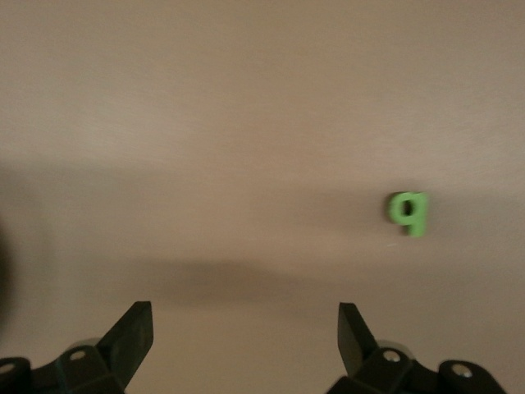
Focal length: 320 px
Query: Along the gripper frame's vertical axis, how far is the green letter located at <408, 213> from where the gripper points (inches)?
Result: The gripper should go 1.8 inches up.
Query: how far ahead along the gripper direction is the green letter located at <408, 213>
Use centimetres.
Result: Estimated 7.3 centimetres.
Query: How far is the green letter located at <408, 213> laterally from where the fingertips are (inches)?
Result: Should be 4.5 inches right.
